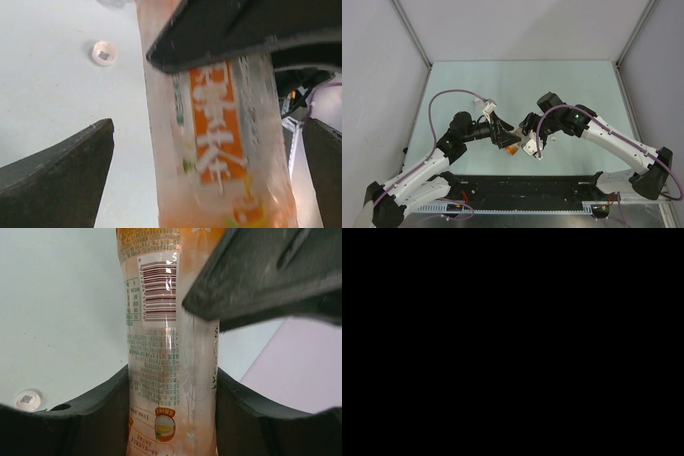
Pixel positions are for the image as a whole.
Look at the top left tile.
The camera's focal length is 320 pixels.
The lateral offset of the orange-tinted bottle at (217, 133) from the gripper fingertips is 0.004 m right.
The z-distance from the camera to the orange-tinted bottle at (217, 133) is 0.136 m.
The small white cap at (103, 52) sits 0.300 m from the gripper's fingertips.
